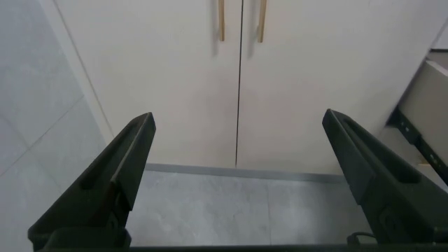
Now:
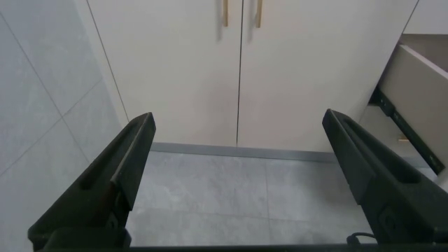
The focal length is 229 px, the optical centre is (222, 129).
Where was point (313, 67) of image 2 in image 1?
[324, 86]
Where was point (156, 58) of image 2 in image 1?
[142, 75]
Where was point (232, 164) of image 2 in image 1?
[230, 186]
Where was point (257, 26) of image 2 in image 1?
[260, 40]
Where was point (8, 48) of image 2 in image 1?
out of view
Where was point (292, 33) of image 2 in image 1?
[301, 47]
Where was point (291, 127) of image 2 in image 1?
[297, 148]
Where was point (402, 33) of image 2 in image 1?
[432, 48]
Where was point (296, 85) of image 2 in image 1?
[303, 105]
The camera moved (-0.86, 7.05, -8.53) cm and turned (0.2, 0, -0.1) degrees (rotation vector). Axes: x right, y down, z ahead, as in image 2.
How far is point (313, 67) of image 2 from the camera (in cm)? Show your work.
Match in image 1: (324, 86)
Lens distortion: small
Without the rotation = (324, 86) rotated by (-0.2, 0, 0.1) degrees = (324, 87)
Parallax in y = 87 − 67 = 20 px
Pixels from centre = 87 − 129 = -42 px
Depth = (focal length × move down − pixels from centre × move ahead) / parallax = (229 × 7.05 − (-42) × (-8.53)) / 20 = (1614.45 − 358.26) / 20 = 1256.19 / 20 = 62.8 cm
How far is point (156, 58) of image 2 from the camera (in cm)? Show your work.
Match in image 1: (142, 75)
Lens distortion: small
Without the rotation = (142, 75) rotated by (-0.2, 0, 0.1) degrees = (142, 76)
Parallax in y = 76 − 58 = 18 px
Pixels from centre = 76 − 129 = -53 px
Depth = (focal length × move down − pixels from centre × move ahead) / parallax = (229 × 7.05 − (-53) × (-8.53)) / 18 = (1614.45 − 452.09) / 18 = 1162.36 / 18 = 64.6 cm
